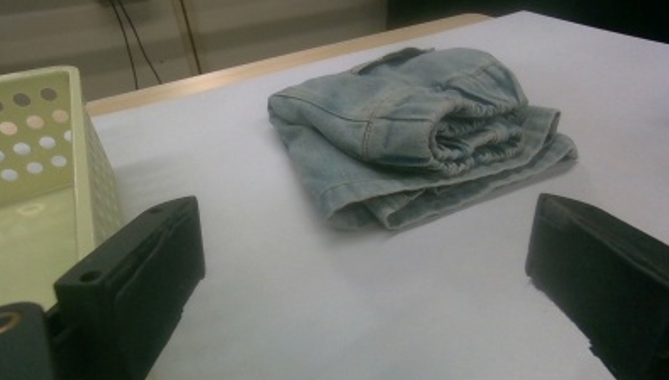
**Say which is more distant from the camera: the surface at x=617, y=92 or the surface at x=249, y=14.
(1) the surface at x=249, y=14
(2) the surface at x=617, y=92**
1

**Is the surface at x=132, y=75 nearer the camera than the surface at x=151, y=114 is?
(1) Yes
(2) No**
2

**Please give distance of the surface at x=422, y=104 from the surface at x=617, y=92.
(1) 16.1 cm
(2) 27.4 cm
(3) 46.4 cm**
2

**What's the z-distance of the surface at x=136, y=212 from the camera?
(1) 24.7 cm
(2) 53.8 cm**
1

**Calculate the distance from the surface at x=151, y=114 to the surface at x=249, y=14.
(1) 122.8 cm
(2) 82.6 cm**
1

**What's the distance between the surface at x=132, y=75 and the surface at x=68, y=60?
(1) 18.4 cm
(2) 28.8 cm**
1

